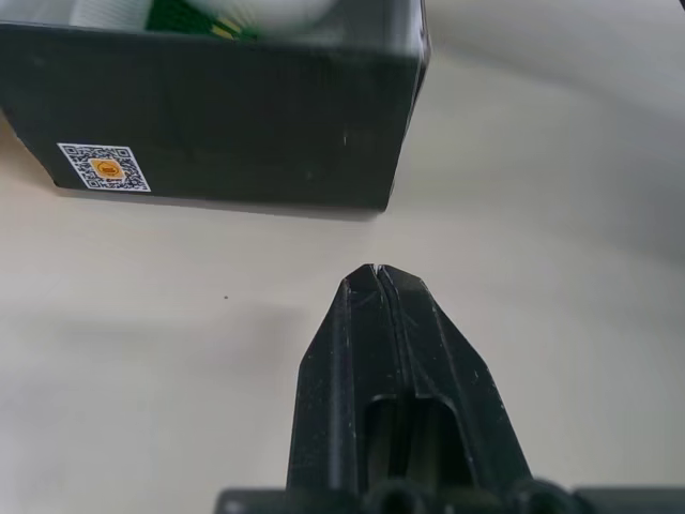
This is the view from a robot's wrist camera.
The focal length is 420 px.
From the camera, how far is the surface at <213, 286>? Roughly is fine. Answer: The camera is separated from the surface at <213, 286> by 15 cm.
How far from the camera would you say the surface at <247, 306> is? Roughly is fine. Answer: The surface at <247, 306> appears at a camera distance of 14 cm.
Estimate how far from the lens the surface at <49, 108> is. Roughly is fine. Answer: Along the camera's viewing axis, the surface at <49, 108> is 13 cm out.
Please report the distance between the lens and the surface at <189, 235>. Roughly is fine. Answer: From the viewpoint of this photo, the surface at <189, 235> is 16 cm away.
